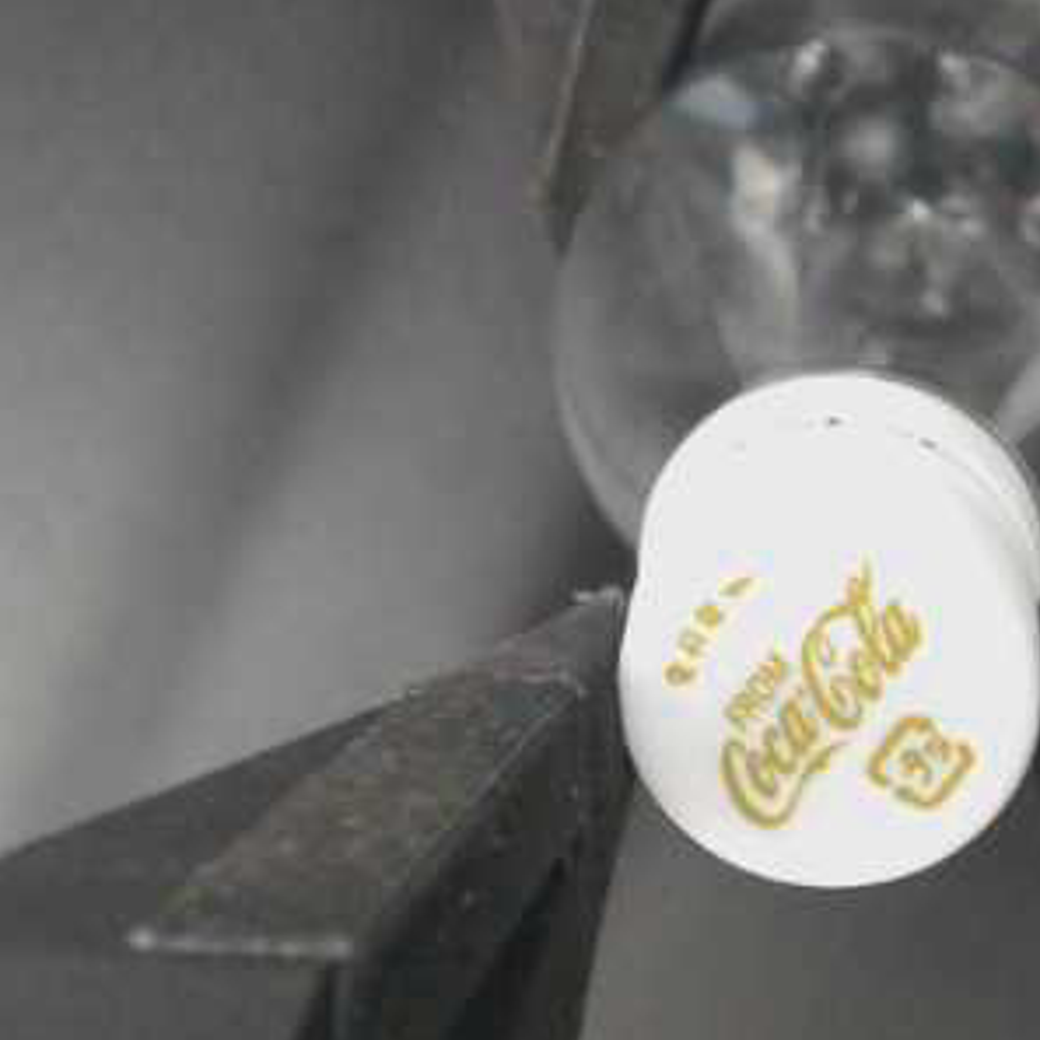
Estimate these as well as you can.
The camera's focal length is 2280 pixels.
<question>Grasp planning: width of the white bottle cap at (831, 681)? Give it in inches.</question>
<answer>Just about 1.1 in.</answer>
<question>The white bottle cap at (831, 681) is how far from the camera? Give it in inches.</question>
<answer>It's 6.1 in away.</answer>
